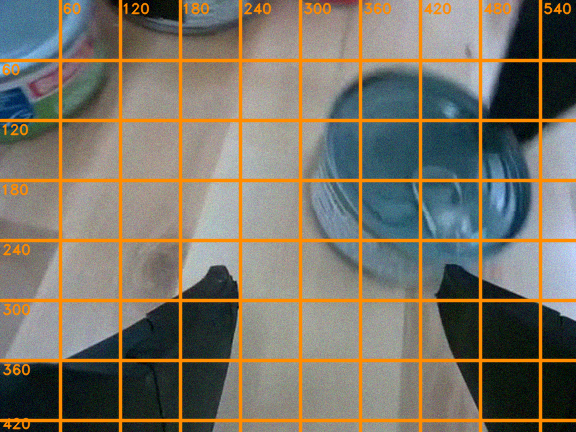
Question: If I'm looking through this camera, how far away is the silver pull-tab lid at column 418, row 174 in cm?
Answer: roughly 14.4 cm

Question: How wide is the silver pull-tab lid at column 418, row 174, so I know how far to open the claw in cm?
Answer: roughly 8.2 cm

